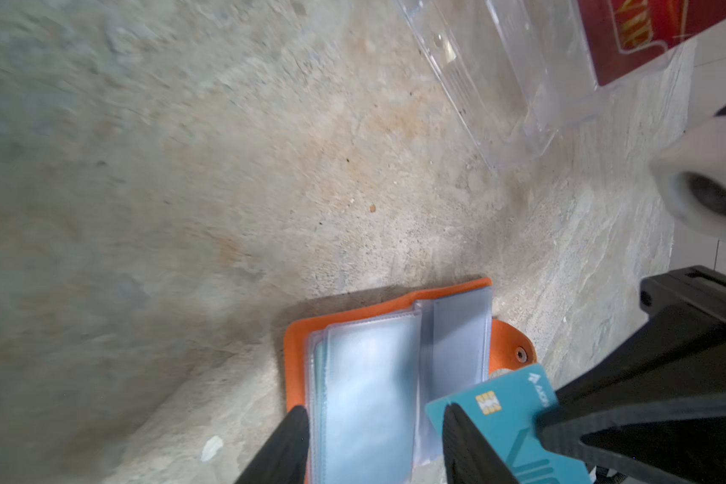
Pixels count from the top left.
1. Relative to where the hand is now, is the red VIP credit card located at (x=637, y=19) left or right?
Right, no doubt.
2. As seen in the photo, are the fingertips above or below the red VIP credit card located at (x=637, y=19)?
In the photo, the fingertips are below the red VIP credit card located at (x=637, y=19).
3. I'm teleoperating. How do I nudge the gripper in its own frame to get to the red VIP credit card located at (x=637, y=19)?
It's 13.2 centimeters to the right, 12.2 centimeters up and 11.2 centimeters forward in the gripper's frame.
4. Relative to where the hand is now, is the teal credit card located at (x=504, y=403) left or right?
Right, no doubt.
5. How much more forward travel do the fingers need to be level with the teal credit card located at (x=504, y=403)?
It's 2.3 centimeters.
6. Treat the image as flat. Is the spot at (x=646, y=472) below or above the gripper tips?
In the image, the spot at (x=646, y=472) is below the gripper tips.
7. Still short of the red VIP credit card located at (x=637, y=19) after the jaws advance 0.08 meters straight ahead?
Yes.
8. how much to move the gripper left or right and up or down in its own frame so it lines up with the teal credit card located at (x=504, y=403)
Aligning the claw with the teal credit card located at (x=504, y=403) in gripper coordinates takes 5.8 centimeters to the right and 2.3 centimeters down.
